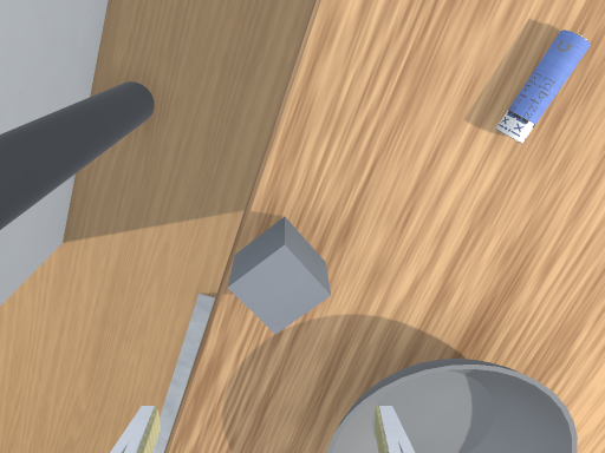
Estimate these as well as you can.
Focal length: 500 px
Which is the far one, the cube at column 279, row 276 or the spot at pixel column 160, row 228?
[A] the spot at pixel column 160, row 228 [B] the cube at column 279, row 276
A
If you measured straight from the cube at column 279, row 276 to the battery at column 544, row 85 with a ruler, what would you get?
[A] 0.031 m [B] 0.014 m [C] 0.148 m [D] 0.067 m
C
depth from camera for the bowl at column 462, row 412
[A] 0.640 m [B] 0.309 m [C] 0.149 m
B
